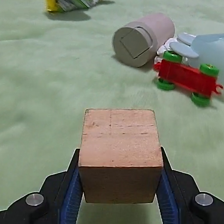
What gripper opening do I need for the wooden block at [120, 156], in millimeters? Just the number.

34

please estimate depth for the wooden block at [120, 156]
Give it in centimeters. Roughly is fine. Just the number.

9

